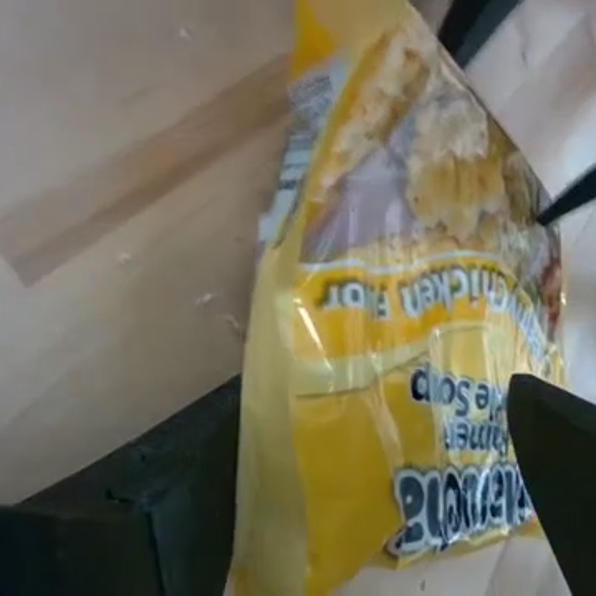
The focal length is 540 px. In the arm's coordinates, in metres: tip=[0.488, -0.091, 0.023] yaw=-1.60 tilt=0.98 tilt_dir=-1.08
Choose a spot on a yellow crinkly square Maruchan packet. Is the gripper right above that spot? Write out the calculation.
Yellow crinkly square Maruchan packet: pixel (408, 297)
Going straight down, the gripper lands at: (386, 396)
Offset right in the image ~ 0.001 m
Offset up in the image ~ 0.020 m
Image right, in the arm's axes = (cos(yaw), sin(yaw)) = (cos(-1.60), sin(-1.60)) = (-0.029, -1.000)
Image up, in the arm's axes = (-sin(yaw), cos(yaw)) = (1.000, -0.029)
Move = offset right * image right + offset up * image up = 0.001 * (-0.029, -1.000) + 0.020 * (1.000, -0.029) = (0.020, -0.002) m
Target = tip + move = (0.488, -0.091) + (0.020, -0.002) = (0.508, -0.093) m
Length of the move = sqrt(0.020**2 + (-0.002)**2) = 0.02010 m
Lined up (within 0.02 m)? 0.02010 >= 0.02, so no
